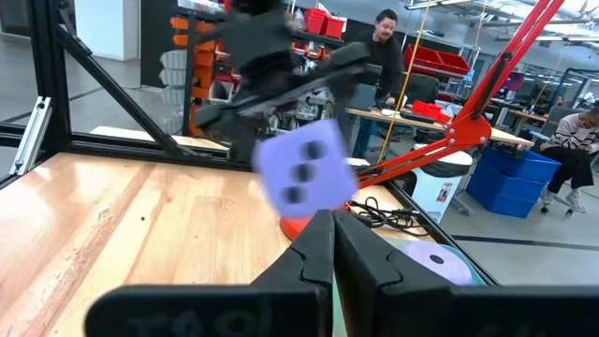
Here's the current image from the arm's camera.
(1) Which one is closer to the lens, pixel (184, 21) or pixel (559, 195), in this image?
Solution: Pixel (184, 21).
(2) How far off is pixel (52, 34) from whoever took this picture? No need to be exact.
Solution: 0.5 m.
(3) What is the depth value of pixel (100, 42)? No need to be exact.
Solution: 4.3 m.
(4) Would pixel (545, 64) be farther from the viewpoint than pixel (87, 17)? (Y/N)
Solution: Y.
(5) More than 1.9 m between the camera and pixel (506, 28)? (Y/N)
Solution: Y.
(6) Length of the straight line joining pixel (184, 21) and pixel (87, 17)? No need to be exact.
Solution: 3.1 m.
